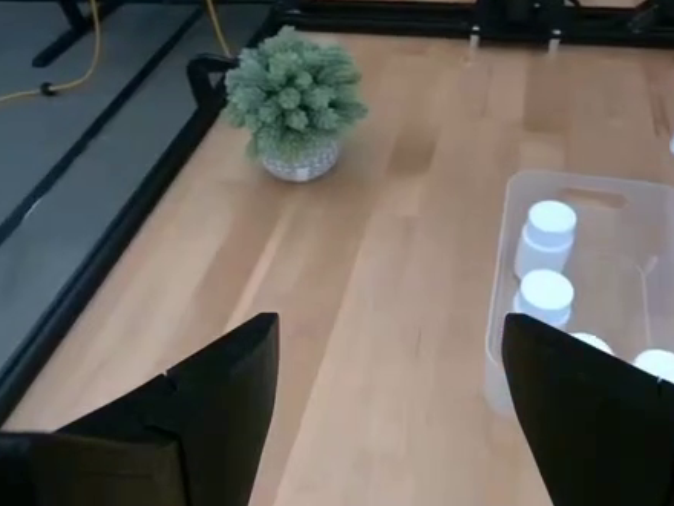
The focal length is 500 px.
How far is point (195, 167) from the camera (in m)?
0.618
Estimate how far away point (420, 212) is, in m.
0.528
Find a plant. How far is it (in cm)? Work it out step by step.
Location: (293, 80)
Edge pixels: (236, 125), (351, 59)
Apparent span = sqrt((351 - 236)^2 + (125 - 59)^2) = 133 px
Real span ≈ 13.8 cm
Depth = focal length * real span / apparent span = 500 * 13.8 / 133 = 51.9 cm
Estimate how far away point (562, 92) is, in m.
0.639
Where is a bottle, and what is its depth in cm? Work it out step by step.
Location: (552, 220)
Edge pixels: (520, 235), (569, 247)
Apparent span = sqrt((569 - 520)^2 + (247 - 235)^2) = 50 px
Real span ≈ 3.9 cm
Depth = focal length * real span / apparent span = 500 * 3.9 / 50 = 39.0 cm
